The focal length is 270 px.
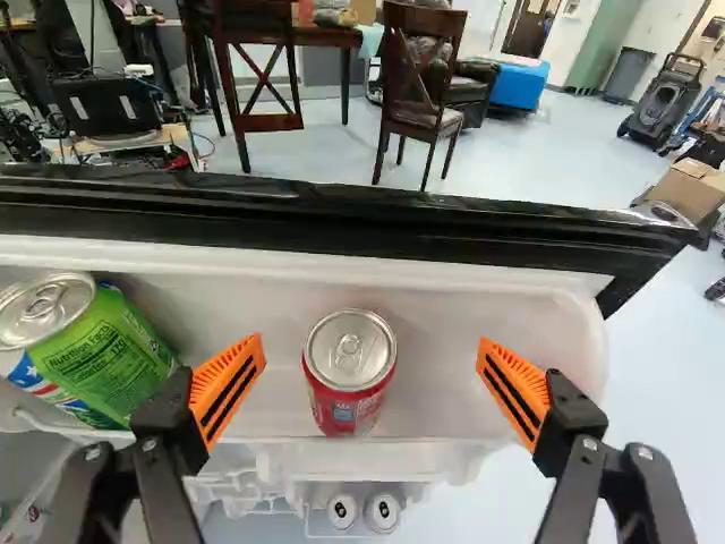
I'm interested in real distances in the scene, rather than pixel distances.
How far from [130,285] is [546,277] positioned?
256 mm

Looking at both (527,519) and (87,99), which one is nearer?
(527,519)

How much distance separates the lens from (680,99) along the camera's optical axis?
2.859 metres

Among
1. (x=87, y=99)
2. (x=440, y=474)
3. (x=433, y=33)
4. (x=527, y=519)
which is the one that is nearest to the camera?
(x=440, y=474)

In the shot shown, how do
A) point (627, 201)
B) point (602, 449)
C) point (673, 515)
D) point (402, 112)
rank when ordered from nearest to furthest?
point (673, 515), point (602, 449), point (402, 112), point (627, 201)

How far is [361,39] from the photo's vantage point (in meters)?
1.643

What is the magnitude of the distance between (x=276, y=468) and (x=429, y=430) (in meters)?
0.185

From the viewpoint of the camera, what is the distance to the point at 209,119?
2390 millimetres

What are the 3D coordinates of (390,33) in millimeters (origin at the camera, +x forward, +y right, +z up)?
(1412, 81, 1319)

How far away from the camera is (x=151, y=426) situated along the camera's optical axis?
3.90 inches

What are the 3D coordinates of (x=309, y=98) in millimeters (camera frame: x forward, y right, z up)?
(3220, -779, 2210)

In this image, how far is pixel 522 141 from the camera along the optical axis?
114.03 inches

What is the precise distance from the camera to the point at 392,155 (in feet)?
7.392

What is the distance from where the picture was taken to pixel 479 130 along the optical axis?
299.0 cm

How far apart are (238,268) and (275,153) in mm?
2258

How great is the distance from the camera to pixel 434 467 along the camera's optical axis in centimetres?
33.5

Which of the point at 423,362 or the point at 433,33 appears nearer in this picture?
the point at 423,362

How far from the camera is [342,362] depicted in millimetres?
153

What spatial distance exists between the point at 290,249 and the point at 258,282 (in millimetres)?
39

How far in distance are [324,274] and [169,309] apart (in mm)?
123

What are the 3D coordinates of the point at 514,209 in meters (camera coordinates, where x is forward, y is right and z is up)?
(0.141, 0.073, 0.038)

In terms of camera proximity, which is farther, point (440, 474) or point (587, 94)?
point (587, 94)

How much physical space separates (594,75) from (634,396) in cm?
717.6
